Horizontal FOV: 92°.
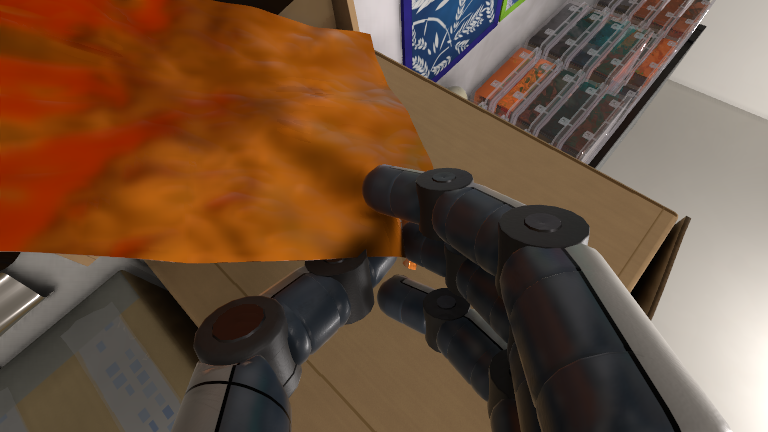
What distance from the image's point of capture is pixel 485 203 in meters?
0.087

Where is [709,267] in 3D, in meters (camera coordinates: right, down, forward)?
(1.371, 0.217, 1.557)

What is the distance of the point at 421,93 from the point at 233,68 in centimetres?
18.1

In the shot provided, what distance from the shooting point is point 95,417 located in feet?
0.808

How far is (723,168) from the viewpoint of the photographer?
1.763 meters

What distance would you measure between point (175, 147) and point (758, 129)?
103.35 inches

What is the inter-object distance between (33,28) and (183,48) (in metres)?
0.047

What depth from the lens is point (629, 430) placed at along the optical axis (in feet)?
0.129

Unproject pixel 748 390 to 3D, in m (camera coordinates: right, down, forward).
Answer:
(1.324, 0.634, 1.342)

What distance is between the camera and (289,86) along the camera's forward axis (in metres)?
0.169

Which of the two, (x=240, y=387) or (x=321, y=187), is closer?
(x=240, y=387)

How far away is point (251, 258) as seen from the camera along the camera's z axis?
96mm

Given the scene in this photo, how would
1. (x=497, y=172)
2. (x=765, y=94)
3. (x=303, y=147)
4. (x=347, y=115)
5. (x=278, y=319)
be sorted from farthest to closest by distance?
1. (x=765, y=94)
2. (x=497, y=172)
3. (x=347, y=115)
4. (x=303, y=147)
5. (x=278, y=319)

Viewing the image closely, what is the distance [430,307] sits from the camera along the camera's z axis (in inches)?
4.91

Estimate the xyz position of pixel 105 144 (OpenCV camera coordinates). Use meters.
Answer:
(-0.078, -0.020, 0.104)

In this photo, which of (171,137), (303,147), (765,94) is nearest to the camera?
(171,137)

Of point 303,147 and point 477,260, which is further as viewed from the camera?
point 303,147

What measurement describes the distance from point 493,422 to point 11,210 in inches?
4.69

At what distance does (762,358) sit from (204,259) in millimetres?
2021

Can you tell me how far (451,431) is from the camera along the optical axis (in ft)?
0.638

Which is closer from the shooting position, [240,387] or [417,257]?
[240,387]

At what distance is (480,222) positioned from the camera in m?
0.085

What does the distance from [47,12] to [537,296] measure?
0.587 ft
